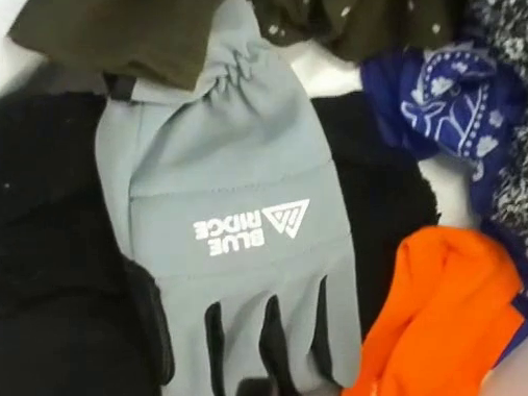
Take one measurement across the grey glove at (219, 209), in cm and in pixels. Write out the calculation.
True size ≈ 9.7 cm
Edges: (116, 238), (336, 177)
Apparent size = √((336 − 116)² + (238 − 177)²) = 228 px
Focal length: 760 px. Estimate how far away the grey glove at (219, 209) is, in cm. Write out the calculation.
Depth = focal length × true size / apparent size = 760 × 9.7 / 228 = 32.3 cm
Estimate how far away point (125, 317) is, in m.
0.343
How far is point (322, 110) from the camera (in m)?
0.360
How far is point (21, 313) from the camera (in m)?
0.331
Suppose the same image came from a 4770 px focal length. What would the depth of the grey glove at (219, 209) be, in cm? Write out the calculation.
Depth = focal length × true size / apparent size = 4770 × 9.7 / 228 = 202.9 cm
